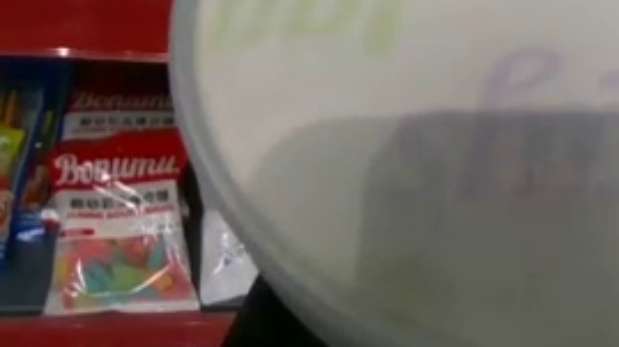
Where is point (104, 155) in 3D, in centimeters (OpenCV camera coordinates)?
(-18.0, -1.7, 73.9)

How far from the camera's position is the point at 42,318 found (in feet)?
2.311

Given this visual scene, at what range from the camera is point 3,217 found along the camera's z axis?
720mm

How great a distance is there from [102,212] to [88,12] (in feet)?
1.245

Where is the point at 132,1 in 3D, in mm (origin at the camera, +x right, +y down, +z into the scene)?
(-77, -78, 360)

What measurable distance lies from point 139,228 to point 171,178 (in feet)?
0.170

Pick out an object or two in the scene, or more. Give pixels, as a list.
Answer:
- pale plastic lid (578, 67)

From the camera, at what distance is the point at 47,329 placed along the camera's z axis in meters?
0.710

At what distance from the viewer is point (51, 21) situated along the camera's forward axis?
366mm

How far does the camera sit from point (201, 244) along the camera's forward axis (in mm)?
723

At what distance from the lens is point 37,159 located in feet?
2.468

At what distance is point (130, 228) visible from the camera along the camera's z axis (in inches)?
28.16

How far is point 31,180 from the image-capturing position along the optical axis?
74.4 centimetres
